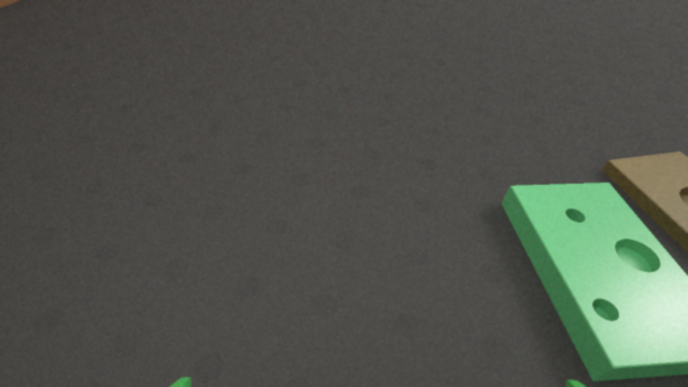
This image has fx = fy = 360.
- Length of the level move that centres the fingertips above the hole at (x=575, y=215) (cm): 14
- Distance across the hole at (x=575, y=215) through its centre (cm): 1
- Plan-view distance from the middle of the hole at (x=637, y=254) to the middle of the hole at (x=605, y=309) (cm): 4
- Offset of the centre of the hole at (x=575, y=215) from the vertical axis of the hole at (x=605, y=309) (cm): 5
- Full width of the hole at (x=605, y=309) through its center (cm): 1
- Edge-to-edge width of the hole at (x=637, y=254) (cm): 2
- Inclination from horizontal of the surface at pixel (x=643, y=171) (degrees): 0
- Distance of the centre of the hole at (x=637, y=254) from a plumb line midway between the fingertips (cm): 15
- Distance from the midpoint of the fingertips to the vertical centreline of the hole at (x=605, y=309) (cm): 11
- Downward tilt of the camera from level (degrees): 45
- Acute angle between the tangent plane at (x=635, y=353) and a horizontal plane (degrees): 0
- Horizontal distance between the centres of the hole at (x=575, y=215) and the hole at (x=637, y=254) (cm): 3
